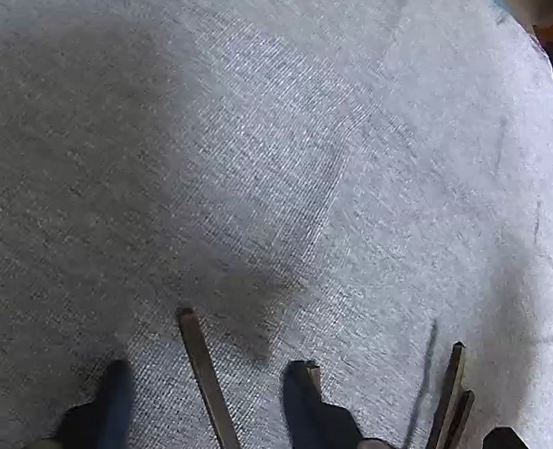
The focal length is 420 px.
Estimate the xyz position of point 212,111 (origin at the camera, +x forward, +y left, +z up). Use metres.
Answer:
(0.149, 0.023, 0.042)

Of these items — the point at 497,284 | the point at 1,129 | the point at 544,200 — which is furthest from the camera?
the point at 544,200

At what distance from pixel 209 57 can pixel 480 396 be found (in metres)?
0.221

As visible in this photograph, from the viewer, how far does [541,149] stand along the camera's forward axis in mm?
307

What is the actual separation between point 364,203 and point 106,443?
138 mm

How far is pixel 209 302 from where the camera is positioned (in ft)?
0.439

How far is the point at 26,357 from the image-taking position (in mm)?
101

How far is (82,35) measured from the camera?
5.07 inches

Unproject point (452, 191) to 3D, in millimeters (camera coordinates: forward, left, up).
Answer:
(215, -97, 19)

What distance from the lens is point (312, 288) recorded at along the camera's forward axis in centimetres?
15.5

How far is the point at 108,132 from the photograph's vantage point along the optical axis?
0.419 ft

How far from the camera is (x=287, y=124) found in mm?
165

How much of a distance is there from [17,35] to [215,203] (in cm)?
9.6

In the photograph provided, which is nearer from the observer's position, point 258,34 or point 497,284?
point 258,34

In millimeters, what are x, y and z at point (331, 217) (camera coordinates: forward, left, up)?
(166, -22, 3)

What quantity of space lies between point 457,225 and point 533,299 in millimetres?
106

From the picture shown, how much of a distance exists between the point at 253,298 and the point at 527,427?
243 millimetres

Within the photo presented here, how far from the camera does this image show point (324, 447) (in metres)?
0.088

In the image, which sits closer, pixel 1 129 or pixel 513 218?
pixel 1 129

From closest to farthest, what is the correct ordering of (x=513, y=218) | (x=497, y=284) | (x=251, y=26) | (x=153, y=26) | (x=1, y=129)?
(x=1, y=129)
(x=153, y=26)
(x=251, y=26)
(x=497, y=284)
(x=513, y=218)

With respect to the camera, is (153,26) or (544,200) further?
(544,200)

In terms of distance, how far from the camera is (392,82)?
20.7 centimetres

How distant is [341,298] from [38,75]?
0.139 meters
